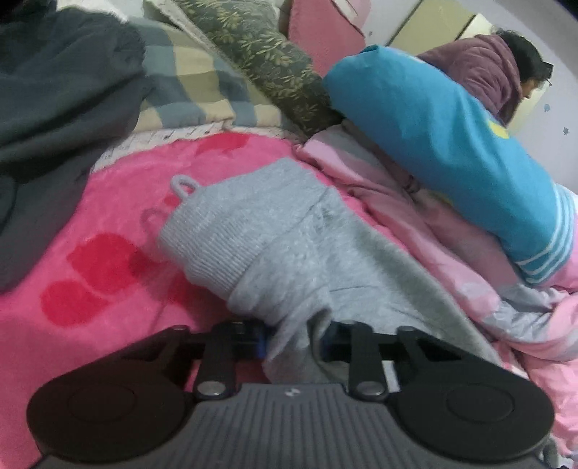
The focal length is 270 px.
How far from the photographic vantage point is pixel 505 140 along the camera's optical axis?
260 mm

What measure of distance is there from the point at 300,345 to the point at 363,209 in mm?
270

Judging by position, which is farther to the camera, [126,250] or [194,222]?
[126,250]

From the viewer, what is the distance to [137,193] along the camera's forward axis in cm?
18.0

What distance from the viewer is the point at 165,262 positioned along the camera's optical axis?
0.519 ft

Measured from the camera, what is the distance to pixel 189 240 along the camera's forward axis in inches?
4.57

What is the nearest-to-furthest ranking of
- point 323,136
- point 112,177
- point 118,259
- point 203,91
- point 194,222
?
point 194,222 → point 118,259 → point 112,177 → point 203,91 → point 323,136

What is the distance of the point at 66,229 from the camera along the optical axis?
0.124m

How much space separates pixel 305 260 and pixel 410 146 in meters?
0.276

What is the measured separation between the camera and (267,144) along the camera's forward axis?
0.318m

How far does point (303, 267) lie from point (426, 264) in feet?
0.910

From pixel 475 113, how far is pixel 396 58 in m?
0.129

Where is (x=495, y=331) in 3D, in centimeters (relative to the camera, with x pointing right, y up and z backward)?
(29.4, -12.1, -28.8)

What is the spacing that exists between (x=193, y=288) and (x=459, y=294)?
328 millimetres

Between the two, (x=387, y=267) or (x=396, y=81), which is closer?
(x=387, y=267)

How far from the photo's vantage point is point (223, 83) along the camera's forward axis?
11.47 inches

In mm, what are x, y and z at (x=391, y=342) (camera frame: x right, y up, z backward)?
(38, -35, -90)

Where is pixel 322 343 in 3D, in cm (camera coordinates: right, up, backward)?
(1.3, -4.0, -10.6)

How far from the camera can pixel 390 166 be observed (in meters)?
0.366

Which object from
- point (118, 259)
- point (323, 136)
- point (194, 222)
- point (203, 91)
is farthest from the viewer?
point (323, 136)

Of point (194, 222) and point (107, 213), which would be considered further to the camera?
point (107, 213)

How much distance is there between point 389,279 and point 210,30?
0.416m

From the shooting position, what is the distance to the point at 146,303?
133 mm
